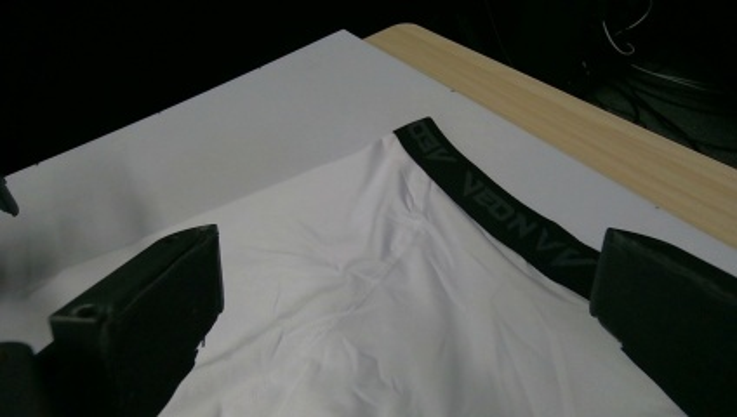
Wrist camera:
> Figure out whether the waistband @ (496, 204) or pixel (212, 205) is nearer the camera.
the waistband @ (496, 204)
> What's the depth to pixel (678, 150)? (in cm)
approx. 31.4cm
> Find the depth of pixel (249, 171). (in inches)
approx. 13.2in
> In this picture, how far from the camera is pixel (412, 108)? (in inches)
approx. 14.3in
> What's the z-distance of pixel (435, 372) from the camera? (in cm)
approx. 20.1cm
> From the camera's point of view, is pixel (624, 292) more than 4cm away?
yes
